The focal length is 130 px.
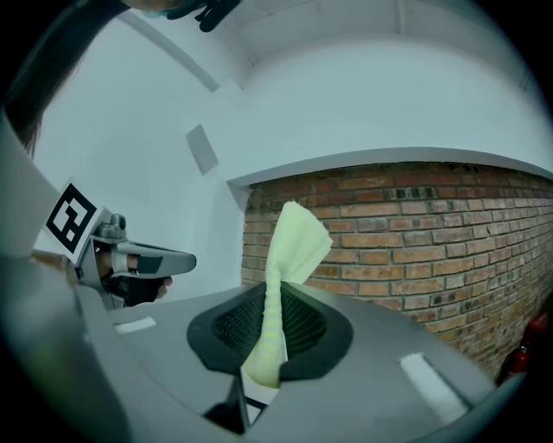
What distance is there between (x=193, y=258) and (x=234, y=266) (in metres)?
0.510

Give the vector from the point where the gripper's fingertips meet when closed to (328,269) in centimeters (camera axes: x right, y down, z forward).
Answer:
(21.0, 13.9, 35.2)

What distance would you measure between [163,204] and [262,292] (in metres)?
0.610

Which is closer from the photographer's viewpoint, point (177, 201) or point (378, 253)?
point (378, 253)

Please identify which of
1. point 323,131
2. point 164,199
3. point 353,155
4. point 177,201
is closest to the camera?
point 353,155

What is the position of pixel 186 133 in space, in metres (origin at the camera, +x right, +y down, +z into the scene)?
(-0.472, -0.452, 0.531)

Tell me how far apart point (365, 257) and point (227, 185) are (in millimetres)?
678

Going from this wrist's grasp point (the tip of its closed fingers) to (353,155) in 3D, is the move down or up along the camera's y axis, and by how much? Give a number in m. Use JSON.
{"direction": "up", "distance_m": 0.274}

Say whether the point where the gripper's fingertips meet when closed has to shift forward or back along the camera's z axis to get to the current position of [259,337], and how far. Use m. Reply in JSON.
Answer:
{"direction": "back", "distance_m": 0.020}

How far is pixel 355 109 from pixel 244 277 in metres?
0.909

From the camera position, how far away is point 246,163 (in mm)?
561

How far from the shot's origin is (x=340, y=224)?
477 mm

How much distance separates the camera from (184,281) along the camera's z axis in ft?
1.311

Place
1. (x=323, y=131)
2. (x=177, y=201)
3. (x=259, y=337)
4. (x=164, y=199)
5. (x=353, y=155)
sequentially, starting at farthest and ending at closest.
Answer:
(x=177, y=201)
(x=164, y=199)
(x=323, y=131)
(x=353, y=155)
(x=259, y=337)

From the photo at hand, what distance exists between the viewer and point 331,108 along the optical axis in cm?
42.4

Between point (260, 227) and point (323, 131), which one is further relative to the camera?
point (260, 227)

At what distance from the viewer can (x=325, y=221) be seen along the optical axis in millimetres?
506

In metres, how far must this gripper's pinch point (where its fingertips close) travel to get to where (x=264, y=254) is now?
0.505

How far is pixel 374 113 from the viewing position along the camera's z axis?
1.111 feet

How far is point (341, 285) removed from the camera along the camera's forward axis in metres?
0.422

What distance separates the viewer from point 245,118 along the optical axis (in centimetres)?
62.0

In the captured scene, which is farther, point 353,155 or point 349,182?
point 349,182

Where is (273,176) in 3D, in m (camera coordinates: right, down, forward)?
(-0.010, -0.191, 0.567)

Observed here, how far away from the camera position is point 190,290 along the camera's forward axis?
412mm

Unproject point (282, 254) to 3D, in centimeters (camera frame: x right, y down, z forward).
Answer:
(0.7, 3.2, 11.4)

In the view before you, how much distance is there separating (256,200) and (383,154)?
1.970 ft

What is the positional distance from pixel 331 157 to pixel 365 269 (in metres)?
0.420
